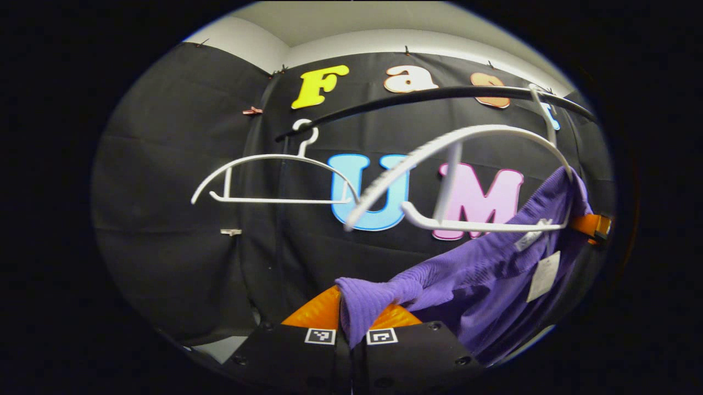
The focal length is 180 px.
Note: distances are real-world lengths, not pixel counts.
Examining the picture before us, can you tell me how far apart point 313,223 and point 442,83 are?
88.4 centimetres

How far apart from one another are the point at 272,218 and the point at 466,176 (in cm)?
83.6

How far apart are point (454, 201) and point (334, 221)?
0.44 metres

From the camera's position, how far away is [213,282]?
60.4 cm

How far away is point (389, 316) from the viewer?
87 millimetres

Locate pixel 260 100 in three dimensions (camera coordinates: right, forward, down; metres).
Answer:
(-0.567, 0.834, -0.707)

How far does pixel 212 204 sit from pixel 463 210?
105.6 cm

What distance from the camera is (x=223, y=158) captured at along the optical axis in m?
0.70

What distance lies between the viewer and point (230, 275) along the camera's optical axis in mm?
707

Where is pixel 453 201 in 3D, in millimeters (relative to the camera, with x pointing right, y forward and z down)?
(342, 511, 8)

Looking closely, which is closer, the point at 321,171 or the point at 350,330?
the point at 350,330

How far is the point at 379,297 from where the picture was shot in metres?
0.10

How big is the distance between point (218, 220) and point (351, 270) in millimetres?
690

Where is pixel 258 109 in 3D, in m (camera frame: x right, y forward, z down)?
(-0.539, 0.798, -0.594)

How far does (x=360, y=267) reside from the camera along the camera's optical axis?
620 mm

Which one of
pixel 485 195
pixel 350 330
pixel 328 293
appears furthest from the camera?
pixel 485 195

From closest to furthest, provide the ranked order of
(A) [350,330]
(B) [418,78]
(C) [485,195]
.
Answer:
1. (A) [350,330]
2. (C) [485,195]
3. (B) [418,78]

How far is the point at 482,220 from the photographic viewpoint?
0.47 metres

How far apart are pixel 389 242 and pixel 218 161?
0.89 metres

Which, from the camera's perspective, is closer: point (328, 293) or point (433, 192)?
point (328, 293)

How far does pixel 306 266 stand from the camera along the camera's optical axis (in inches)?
27.91

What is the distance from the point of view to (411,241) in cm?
55.9

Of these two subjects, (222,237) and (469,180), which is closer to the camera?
(469,180)
